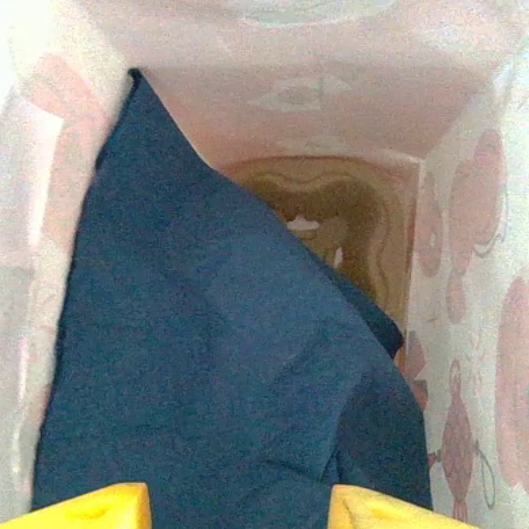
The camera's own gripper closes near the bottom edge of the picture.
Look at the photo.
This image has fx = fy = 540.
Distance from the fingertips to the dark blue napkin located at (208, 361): nine centimetres.
